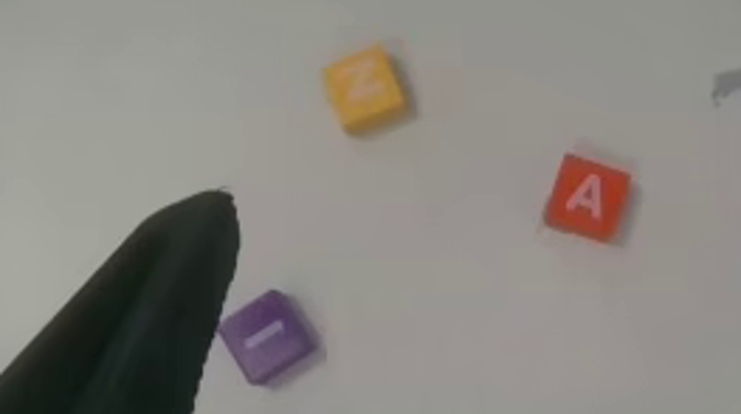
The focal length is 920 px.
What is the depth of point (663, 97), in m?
0.41
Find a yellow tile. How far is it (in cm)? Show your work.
Position in the image: (367, 94)
Endpoints: (348, 56), (377, 123)
Span in the image = √((377 - 348)² + (123 - 56)²) = 73 px
True span ≈ 3.2 cm
Depth = focal length × true span / span in the image = 920 × 3.2 / 73 = 40.3 cm
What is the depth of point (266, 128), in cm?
40.8
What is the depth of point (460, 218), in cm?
40.2
